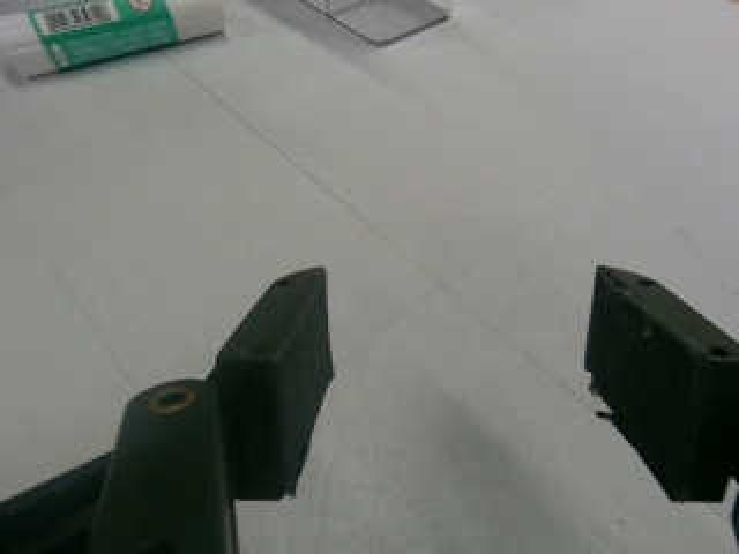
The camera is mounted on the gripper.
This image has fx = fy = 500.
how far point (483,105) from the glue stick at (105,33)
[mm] 179 mm
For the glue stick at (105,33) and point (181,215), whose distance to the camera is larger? the glue stick at (105,33)
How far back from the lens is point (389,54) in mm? 259 mm
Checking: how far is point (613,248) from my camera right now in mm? 178 mm
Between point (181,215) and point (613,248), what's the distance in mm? 160 mm
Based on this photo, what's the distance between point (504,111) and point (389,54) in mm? 72 mm
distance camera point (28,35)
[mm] 232 mm
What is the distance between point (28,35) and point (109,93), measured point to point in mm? 38 mm
